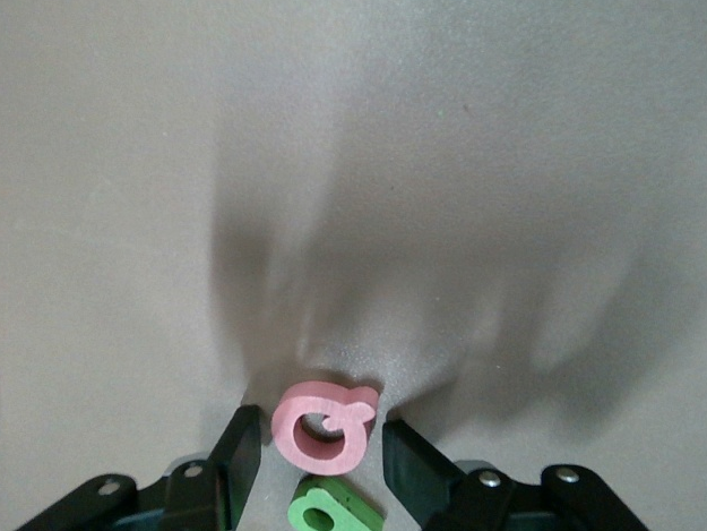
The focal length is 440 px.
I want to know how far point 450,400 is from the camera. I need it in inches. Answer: 5.4 in
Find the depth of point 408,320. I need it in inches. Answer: 5.1 in
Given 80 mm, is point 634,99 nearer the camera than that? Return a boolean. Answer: false
